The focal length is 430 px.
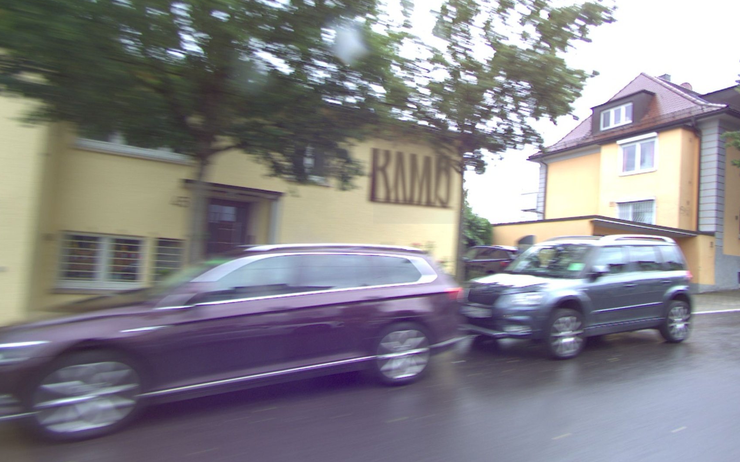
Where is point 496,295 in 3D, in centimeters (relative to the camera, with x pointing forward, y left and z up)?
(579, -174, -84)

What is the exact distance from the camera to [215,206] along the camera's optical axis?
35.2 ft

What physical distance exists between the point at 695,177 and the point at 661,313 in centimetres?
1537

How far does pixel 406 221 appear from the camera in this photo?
513 inches

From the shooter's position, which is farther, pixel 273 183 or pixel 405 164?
pixel 405 164

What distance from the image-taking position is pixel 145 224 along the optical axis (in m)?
10.0

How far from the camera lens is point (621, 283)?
6.17 m

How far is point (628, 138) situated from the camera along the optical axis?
20638 mm

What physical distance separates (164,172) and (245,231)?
226 centimetres

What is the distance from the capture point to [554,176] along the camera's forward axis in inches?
1030

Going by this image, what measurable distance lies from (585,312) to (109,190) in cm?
981

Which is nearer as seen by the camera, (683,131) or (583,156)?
(683,131)

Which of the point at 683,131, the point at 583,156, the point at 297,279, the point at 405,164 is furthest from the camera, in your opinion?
the point at 583,156

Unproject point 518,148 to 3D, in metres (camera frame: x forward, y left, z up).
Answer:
(10.64, -3.74, 2.01)

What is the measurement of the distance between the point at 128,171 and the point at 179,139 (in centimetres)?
421

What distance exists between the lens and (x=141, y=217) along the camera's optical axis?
32.8 feet

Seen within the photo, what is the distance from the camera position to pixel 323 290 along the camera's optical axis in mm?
4062

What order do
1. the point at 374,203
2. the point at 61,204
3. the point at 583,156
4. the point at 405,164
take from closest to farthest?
the point at 61,204 < the point at 374,203 < the point at 405,164 < the point at 583,156

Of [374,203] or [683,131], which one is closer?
[374,203]

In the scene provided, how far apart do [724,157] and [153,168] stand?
22534 millimetres

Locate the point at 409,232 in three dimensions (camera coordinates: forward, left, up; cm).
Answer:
(1306, -120, -5)

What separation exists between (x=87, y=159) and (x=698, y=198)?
2259 centimetres

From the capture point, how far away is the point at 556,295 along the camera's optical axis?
5515mm
